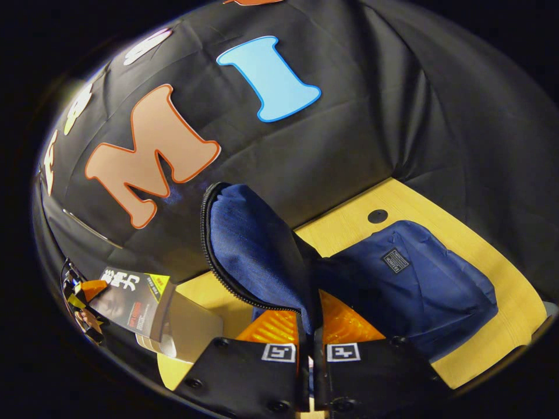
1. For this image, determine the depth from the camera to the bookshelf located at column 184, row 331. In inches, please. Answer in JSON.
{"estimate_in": 10.8}
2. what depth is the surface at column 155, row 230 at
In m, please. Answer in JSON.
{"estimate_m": 0.476}
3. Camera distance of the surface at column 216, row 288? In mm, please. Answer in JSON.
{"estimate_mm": 563}
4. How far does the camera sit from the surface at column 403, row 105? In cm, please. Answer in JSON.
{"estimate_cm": 33.4}
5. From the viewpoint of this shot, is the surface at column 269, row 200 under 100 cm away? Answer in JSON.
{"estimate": true}
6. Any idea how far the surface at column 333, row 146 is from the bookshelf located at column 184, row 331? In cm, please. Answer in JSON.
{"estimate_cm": 59.5}
